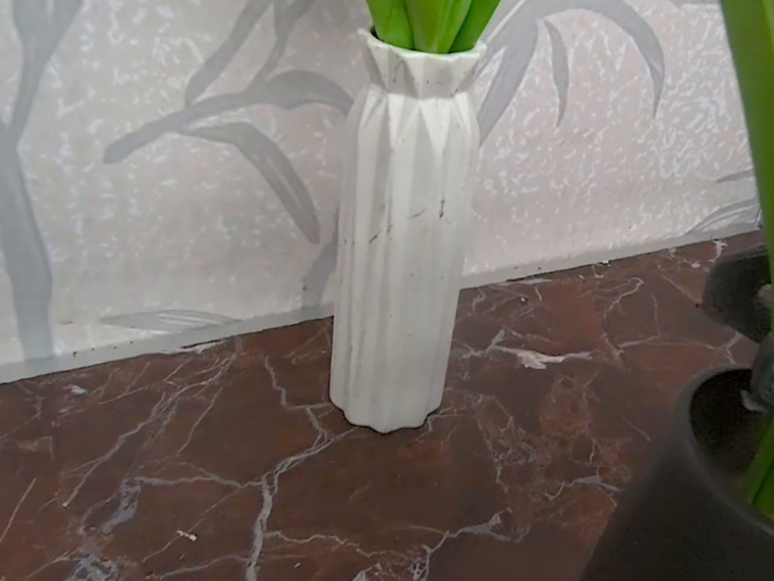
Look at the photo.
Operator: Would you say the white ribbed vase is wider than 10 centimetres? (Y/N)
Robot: N
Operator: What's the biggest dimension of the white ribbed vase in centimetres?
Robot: The span of the white ribbed vase along its longest direction is 23.5 centimetres.
